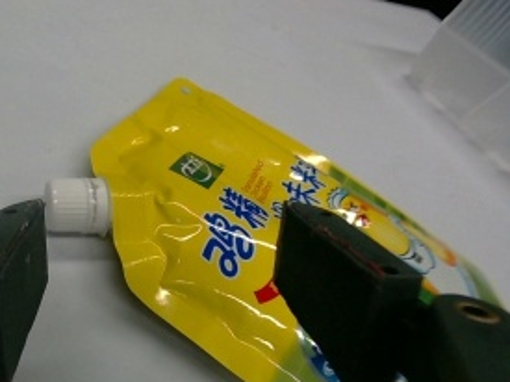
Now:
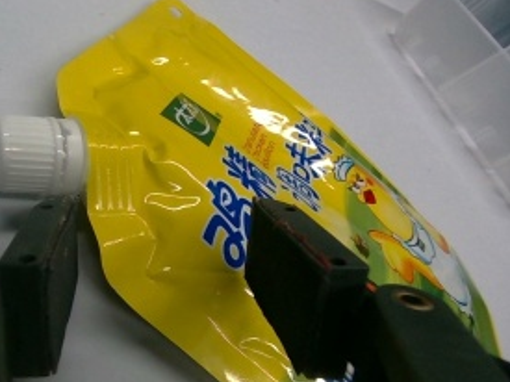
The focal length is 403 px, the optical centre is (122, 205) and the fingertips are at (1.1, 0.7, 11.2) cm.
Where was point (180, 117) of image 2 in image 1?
[185, 170]
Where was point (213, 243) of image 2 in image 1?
[211, 259]
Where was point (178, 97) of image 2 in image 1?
[186, 155]
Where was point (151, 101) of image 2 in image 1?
[163, 160]
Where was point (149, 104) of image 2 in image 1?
[161, 162]
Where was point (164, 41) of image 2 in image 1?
[175, 114]
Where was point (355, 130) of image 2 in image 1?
[361, 166]
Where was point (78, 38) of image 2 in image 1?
[108, 119]
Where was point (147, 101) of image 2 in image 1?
[160, 160]
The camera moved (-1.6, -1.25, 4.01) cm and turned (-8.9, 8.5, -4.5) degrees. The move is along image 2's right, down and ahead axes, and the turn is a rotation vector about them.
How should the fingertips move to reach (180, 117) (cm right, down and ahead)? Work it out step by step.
Same point in image 1: (185, 170)
Lens distortion: small
Corrected for the turn = (185, 170) rotated by (8.9, -8.5, 4.5) degrees = (131, 109)
Disparity in x = 131 - 180 = -49 px
Pixels from centre = 131 - 122 = 9 px
Depth = (focal length * move right - pixels from centre * move ahead) / disparity = (403 * (-1.6) - 9 * 4.01) / (-49) = (-644.8 - 36.09) / (-49) = -680.89 / (-49) = 13.9 cm
Right of the camera = (x - centre x) * depth / focal length = (180 - 122) * 13.9 / 403 = 2.0 cm
Down from the camera = (y - centre y) * depth / focal length = (117 - 205) * 13.9 / 403 = -3.0 cm
Offset = (right, down, depth) - fingertips = (2.0, -3.0, 13.9) - (1.1, 0.7, 11.2) = (0.9, -3.7, 2.7) cm
Between the fingers? no
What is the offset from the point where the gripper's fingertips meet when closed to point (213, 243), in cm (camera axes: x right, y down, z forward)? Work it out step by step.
Same point in image 1: (211, 259)
Lens distortion: small
Corrected for the turn = (211, 259) rotated by (8.9, -8.5, 4.5) degrees = (147, 200)
Disparity in x = 147 - 213 = -66 px
Pixels from centre = 147 - 122 = 25 px
Depth = (focal length * move right - pixels from centre * move ahead) / disparity = (403 * (-1.6) - 25 * 4.01) / (-66) = (-644.8 - 100.25) / (-66) = -745.05 / (-66) = 11.3 cm
Right of the camera = (x - centre x) * depth / focal length = (213 - 122) * 11.3 / 403 = 2.6 cm
Down from the camera = (y - centre y) * depth / focal length = (243 - 205) * 11.3 / 403 = 1.1 cm
Offset = (right, down, depth) - fingertips = (2.6, 1.1, 11.3) - (1.1, 0.7, 11.2) = (1.5, 0.4, 0.1) cm
Between the fingers? yes
